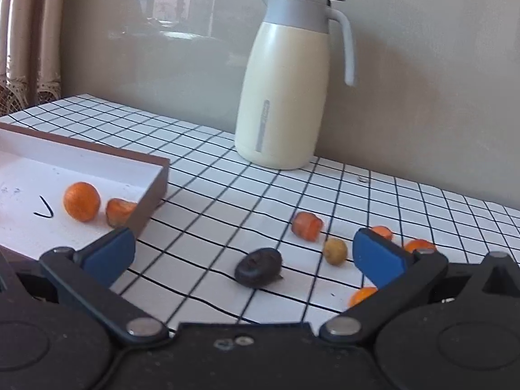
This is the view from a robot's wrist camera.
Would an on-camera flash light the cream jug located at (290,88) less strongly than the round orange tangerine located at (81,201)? Yes
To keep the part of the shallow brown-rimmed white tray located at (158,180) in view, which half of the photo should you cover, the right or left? Right
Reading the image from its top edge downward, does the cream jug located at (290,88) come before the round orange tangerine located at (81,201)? Yes
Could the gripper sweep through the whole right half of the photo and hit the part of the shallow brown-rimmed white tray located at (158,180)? No
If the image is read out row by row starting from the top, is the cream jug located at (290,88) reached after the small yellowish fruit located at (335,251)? No
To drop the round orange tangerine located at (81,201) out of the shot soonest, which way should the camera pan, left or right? Right
